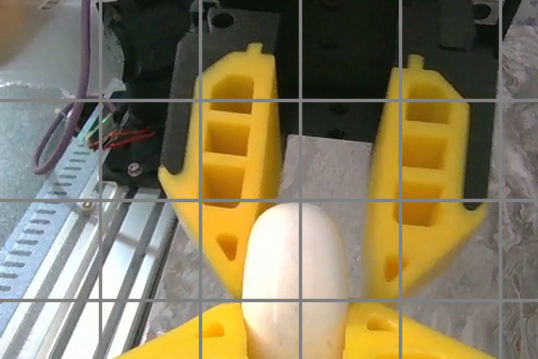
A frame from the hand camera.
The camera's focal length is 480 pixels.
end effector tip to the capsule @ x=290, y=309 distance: 2 cm
